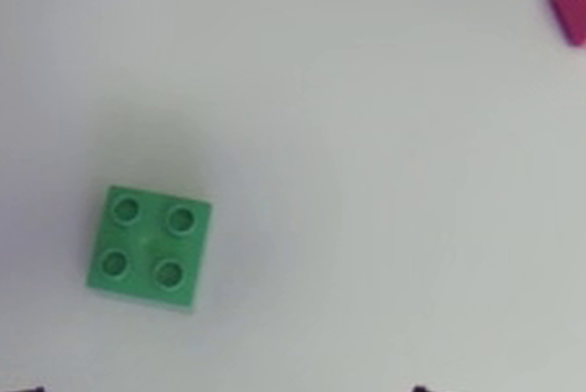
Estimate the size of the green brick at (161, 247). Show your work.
Actual size ≈ 3.1 cm
Opposite edges: (96, 234), (200, 255)
Apparent size = sqrt((200 - 96)^2 + (255 - 234)^2) = 106 px
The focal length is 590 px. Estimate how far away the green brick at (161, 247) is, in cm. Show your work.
Distance = focal length * actual size / apparent size = 590 * 3.1 / 106 = 17.3 cm
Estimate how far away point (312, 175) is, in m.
0.196
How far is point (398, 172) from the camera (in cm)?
19.8
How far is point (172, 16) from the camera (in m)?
0.207
